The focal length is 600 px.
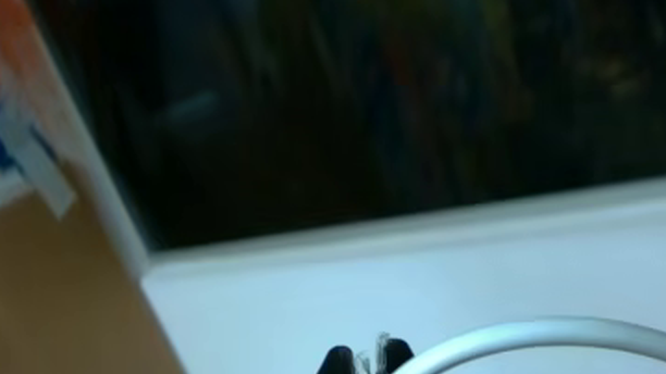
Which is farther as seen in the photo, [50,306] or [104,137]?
[104,137]

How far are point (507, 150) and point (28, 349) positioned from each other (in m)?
0.807

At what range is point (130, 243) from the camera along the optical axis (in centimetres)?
113.2

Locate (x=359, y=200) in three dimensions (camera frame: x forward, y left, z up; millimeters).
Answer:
(991, -45, -23)

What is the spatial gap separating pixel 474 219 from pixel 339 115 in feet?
1.026

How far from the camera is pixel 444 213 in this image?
0.793m

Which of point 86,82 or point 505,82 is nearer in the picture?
point 505,82

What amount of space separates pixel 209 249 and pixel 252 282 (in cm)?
15.2

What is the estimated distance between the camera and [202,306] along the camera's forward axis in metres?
1.073

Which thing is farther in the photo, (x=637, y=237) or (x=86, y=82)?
(x=86, y=82)

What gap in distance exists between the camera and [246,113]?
1.050 metres

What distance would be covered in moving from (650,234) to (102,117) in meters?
0.937

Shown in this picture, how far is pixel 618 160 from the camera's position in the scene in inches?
29.95

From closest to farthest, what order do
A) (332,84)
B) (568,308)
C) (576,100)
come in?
(568,308)
(576,100)
(332,84)

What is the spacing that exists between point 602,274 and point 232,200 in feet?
2.261

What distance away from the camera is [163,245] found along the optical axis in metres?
1.194

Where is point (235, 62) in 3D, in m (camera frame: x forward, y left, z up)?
(1.021, 0.163, 0.212)

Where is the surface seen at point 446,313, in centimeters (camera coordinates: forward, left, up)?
(78.6, -15.0, -16.6)

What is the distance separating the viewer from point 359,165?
3.183 feet

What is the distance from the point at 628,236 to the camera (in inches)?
24.47

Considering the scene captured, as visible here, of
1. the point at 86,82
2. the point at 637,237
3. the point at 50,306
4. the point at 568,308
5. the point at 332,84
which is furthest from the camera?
the point at 86,82

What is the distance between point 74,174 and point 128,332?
0.302 meters

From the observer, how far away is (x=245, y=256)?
0.983 m
